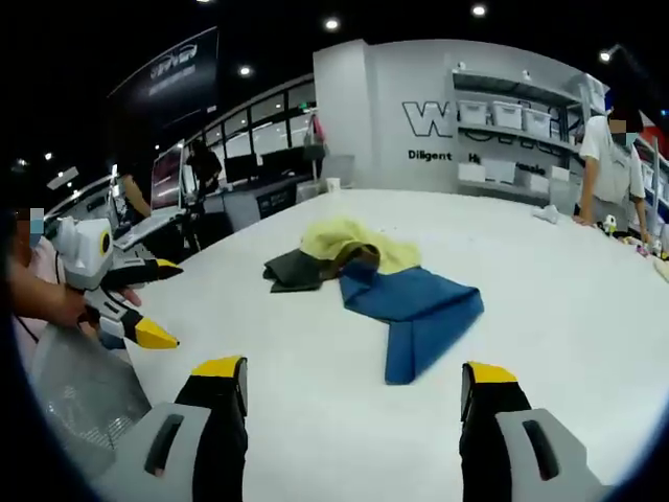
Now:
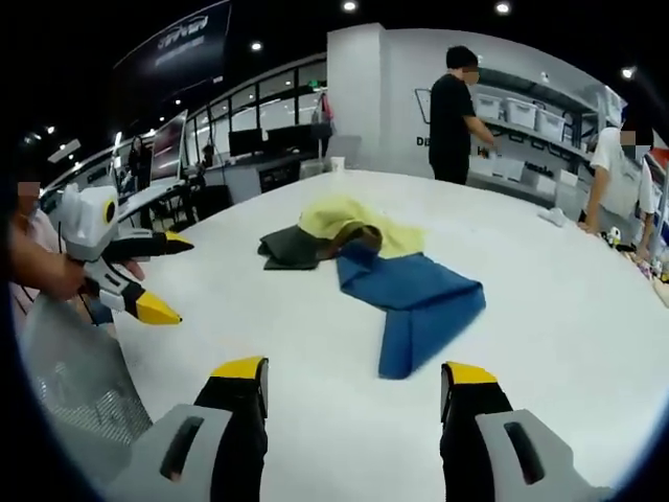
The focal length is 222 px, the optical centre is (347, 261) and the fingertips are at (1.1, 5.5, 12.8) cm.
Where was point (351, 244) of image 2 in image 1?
[352, 263]
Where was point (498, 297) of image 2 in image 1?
[496, 301]
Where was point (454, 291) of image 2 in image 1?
[452, 299]
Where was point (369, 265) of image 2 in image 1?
[369, 281]
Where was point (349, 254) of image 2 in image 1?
[351, 273]
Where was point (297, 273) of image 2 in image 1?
[302, 294]
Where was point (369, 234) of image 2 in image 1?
[368, 253]
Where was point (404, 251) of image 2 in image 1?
[401, 266]
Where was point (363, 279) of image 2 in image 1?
[365, 295]
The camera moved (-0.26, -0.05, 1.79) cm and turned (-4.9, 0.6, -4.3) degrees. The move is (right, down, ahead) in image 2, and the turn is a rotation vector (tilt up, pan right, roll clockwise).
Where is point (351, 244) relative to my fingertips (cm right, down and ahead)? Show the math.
Match in image 1: (352, 263)
Lens distortion: small
With the camera's turn undone = (352, 263) rotated by (4.9, -0.6, 4.3) degrees = (350, 244)
Disparity in x = 350 - 351 = -1 px, too small to triangulate
Estimated depth ≈ 34.0 cm
Right of the camera = (x - centre x) · depth / focal length = (351 - 347) · 34.0 / 222 = 0.6 cm
Down from the camera = (y - centre y) · depth / focal length = (244 - 261) · 34.0 / 222 = -2.6 cm
Offset = (right, down, depth) - fingertips = (0.6, -2.6, 34.0) - (1.1, 5.5, 12.8) = (-0.5, -8.1, 21.2) cm
Is that point where the fingertips would close? no
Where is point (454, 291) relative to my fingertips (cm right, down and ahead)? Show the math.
Match in image 1: (452, 299)
Lens distortion: small
With the camera's turn undone = (452, 299) rotated by (4.9, -0.6, 4.3) degrees = (446, 287)
Disparity in x = 446 - 454 = -8 px, too small to triangulate
Estimated depth ≈ 27.0 cm
Right of the camera ≈ 14.3 cm
Down from the camera ≈ 3.9 cm
Offset = (right, down, depth) - fingertips = (14.3, 3.9, 27.0) - (1.1, 5.5, 12.8) = (13.2, -1.6, 14.2) cm
Is that point where the fingertips would close? no
